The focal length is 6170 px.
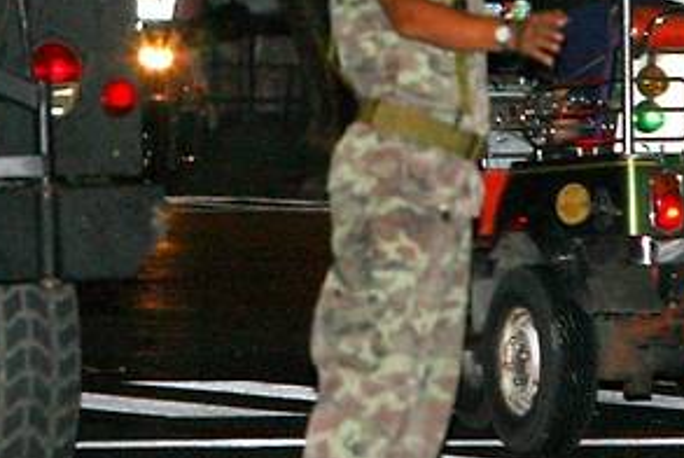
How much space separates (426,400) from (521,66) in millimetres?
7401

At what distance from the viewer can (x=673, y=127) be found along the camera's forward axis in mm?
19871

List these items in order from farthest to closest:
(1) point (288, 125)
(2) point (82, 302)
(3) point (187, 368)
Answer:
(1) point (288, 125) → (2) point (82, 302) → (3) point (187, 368)

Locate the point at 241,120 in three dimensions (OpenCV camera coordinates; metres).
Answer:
(-0.97, -1.05, 59.94)

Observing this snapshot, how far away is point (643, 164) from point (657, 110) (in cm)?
18

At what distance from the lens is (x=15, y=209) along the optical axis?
15.3 meters

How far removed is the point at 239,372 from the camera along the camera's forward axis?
25263 mm

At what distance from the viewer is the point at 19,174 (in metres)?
15.5

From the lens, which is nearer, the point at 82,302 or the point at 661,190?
the point at 661,190

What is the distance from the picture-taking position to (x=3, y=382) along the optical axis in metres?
15.6

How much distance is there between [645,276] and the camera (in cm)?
1994

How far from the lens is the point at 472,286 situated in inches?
839

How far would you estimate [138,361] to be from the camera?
1025 inches

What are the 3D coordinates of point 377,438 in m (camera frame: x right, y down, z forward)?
(0.08, 0.49, 14.39)

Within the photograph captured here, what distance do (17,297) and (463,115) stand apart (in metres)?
1.64

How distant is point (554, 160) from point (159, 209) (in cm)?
487

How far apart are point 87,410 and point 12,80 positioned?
7126 mm

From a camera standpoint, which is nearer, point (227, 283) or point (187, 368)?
point (187, 368)

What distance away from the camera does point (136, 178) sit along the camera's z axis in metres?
16.0

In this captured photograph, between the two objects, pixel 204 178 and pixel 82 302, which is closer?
pixel 82 302

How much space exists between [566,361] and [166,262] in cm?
1472

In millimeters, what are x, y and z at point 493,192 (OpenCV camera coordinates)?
(522, -124, 21223)

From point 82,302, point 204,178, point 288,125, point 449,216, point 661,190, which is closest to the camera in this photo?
point 449,216
